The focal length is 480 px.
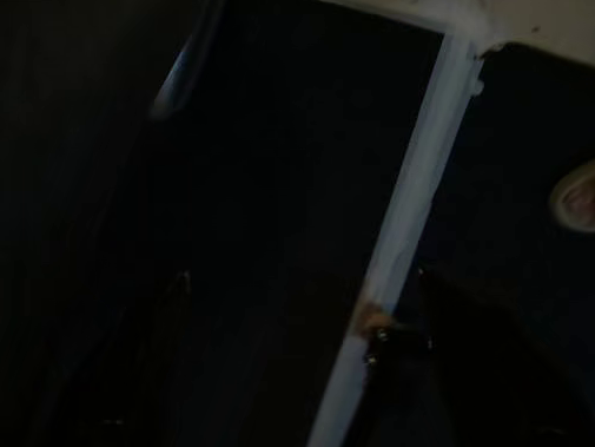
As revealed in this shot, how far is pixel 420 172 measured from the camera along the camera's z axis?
62.2 centimetres

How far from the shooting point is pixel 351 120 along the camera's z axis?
1.970ft

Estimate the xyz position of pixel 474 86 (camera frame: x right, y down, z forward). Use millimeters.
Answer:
(213, -166, 588)

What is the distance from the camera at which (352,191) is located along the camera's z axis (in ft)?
2.057

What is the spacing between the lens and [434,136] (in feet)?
1.967

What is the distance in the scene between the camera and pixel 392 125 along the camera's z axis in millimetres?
604

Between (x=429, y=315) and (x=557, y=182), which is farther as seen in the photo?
(x=557, y=182)

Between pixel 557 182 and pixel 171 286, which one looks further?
pixel 557 182

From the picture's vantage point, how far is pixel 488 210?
2.030ft

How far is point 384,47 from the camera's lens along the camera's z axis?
583 millimetres

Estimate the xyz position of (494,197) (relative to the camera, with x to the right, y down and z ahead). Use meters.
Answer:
(0.247, -0.033, 0.616)

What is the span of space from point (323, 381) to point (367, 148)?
0.355 m

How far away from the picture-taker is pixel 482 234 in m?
0.627

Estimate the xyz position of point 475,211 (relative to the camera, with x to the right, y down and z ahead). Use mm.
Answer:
(224, -15, 619)

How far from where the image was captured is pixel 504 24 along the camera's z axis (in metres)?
0.571

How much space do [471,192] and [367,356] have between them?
0.272 meters

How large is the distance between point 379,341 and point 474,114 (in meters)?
0.317

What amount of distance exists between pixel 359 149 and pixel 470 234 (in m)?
0.180

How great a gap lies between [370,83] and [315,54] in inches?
3.01

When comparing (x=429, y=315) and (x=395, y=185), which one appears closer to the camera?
(x=429, y=315)
